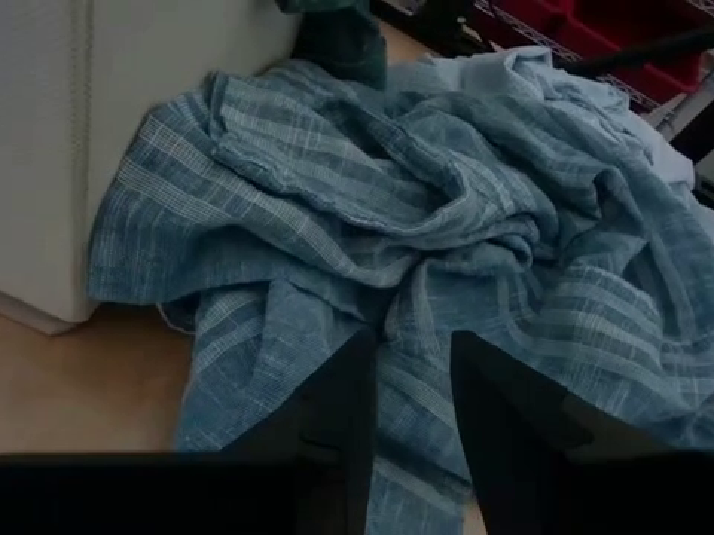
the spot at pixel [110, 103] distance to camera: 14.1 centimetres.
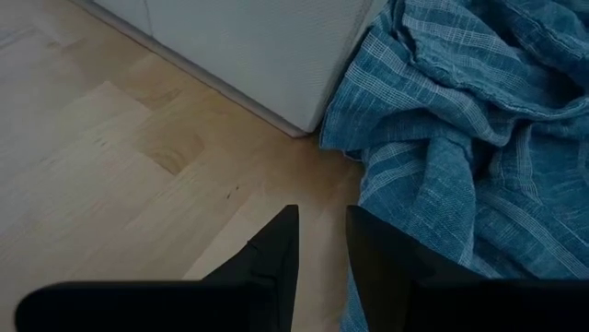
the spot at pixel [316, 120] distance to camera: 20.5 centimetres.
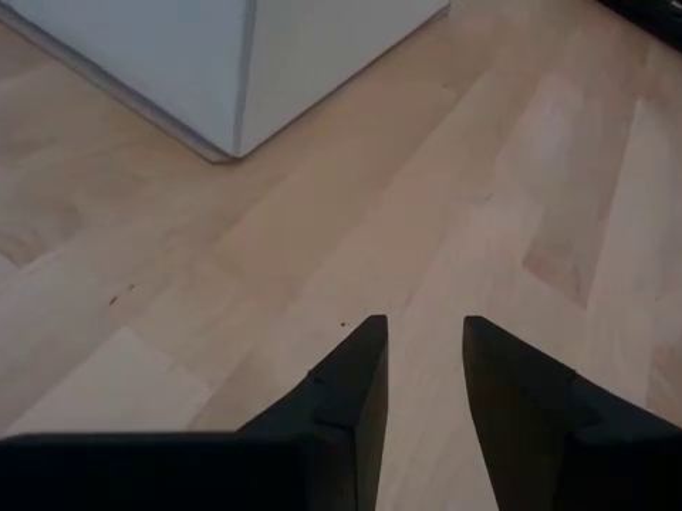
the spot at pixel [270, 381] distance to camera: 17.9 centimetres.
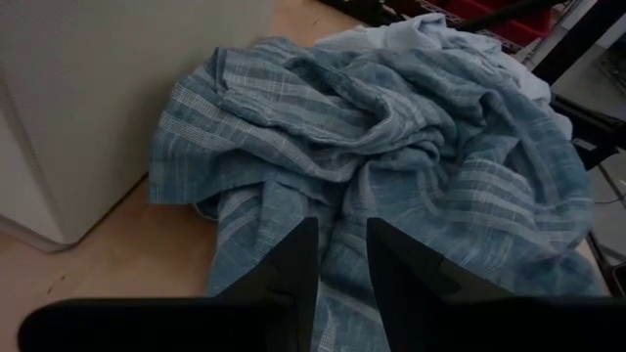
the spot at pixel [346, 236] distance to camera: 21.2 centimetres.
